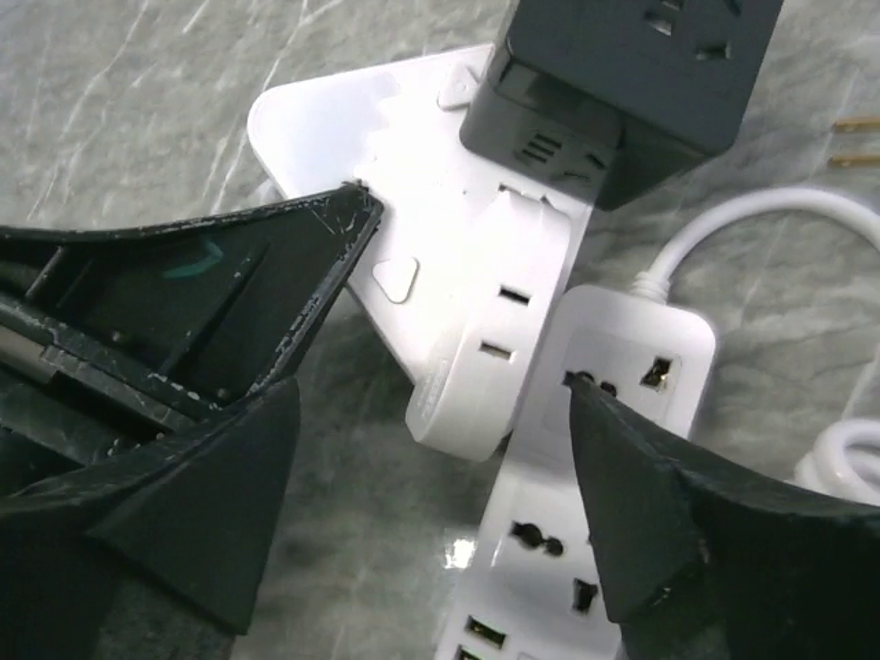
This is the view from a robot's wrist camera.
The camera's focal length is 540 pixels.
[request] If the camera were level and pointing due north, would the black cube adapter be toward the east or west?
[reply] East
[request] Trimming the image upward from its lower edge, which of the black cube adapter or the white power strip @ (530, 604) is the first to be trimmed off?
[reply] The white power strip
